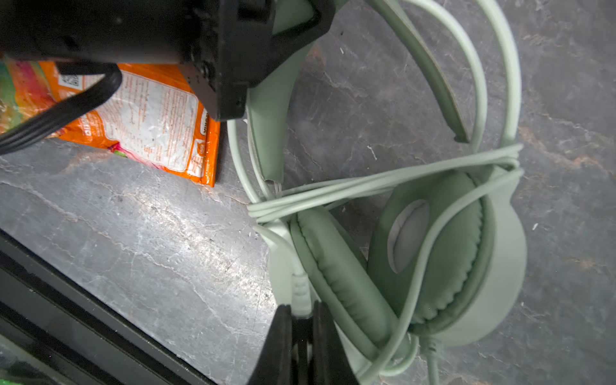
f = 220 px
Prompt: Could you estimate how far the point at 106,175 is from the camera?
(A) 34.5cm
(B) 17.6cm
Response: B

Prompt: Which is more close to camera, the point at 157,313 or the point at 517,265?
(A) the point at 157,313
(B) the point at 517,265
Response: B

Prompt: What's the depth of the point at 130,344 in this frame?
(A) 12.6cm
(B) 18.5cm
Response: B

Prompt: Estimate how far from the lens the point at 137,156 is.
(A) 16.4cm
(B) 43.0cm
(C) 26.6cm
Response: A

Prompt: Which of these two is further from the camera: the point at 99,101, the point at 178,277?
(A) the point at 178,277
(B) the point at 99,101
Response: A

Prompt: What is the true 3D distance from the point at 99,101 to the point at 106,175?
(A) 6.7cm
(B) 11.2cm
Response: B

